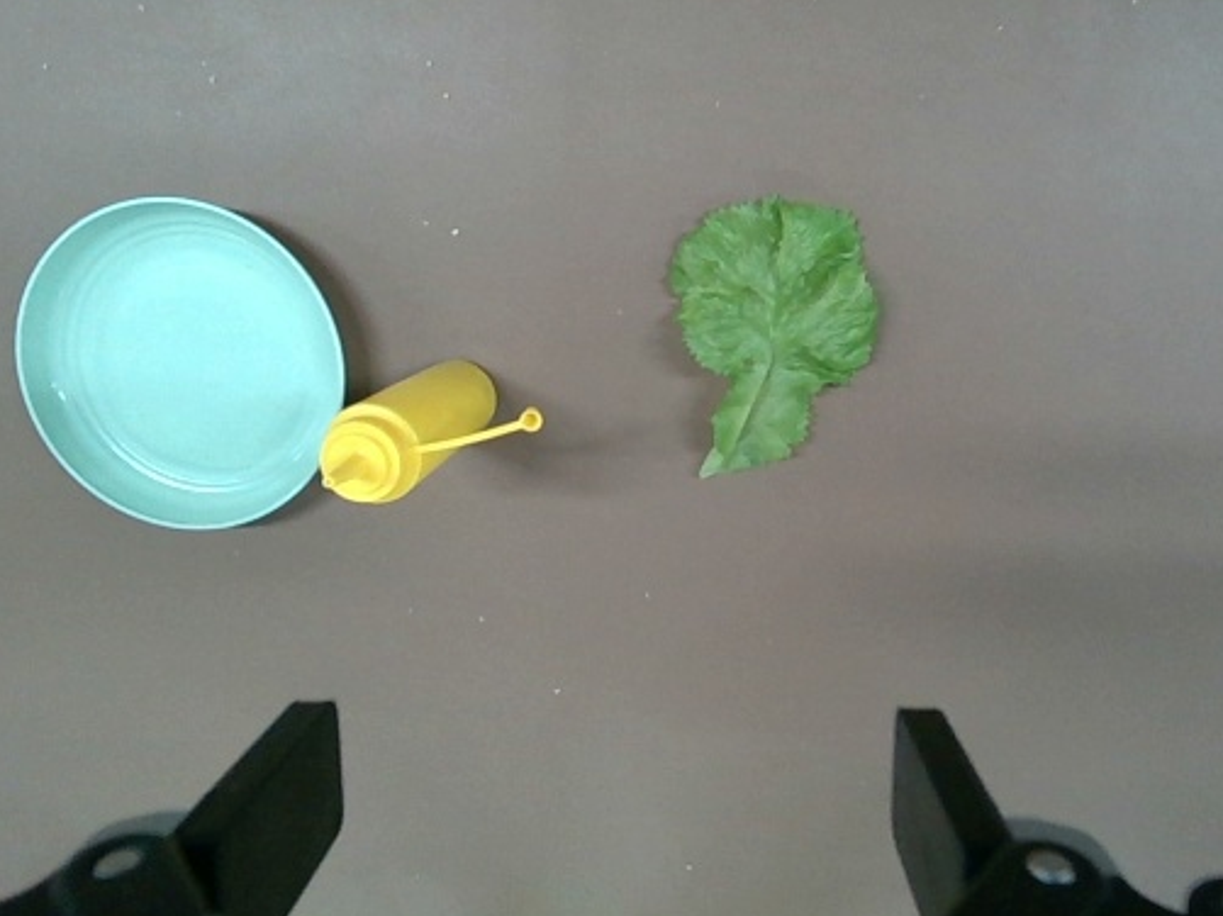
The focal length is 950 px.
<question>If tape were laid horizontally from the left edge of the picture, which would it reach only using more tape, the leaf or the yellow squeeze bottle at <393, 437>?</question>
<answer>the leaf</answer>
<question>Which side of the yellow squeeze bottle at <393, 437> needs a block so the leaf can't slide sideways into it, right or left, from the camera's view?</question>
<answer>right</answer>
